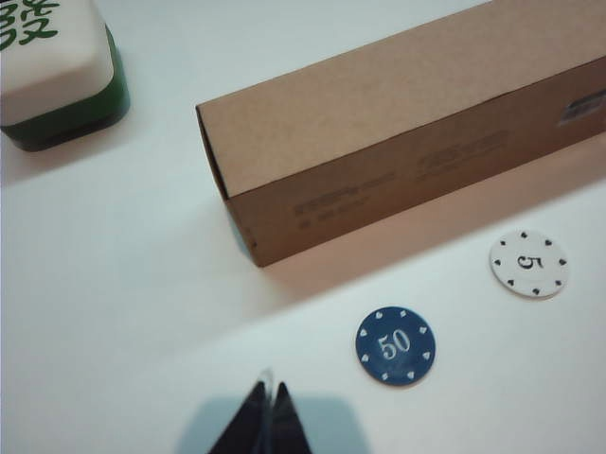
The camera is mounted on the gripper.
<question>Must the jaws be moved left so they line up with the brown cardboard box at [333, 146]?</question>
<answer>Nope.</answer>
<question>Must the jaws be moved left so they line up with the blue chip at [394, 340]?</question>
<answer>Nope.</answer>
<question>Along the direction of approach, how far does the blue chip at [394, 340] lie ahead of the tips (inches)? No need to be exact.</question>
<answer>About 4 in.</answer>
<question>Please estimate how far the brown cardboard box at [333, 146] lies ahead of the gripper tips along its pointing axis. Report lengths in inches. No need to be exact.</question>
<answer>About 5 in.</answer>
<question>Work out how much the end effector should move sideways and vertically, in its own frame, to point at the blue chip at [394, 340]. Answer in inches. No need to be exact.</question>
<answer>Right 2 in, down 3 in.</answer>
